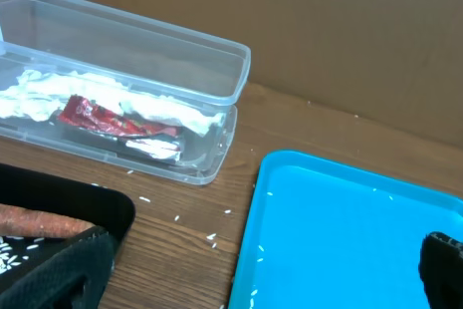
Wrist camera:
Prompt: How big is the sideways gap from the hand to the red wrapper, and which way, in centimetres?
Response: left: 18.8

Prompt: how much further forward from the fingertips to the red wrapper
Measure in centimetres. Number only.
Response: 23.2

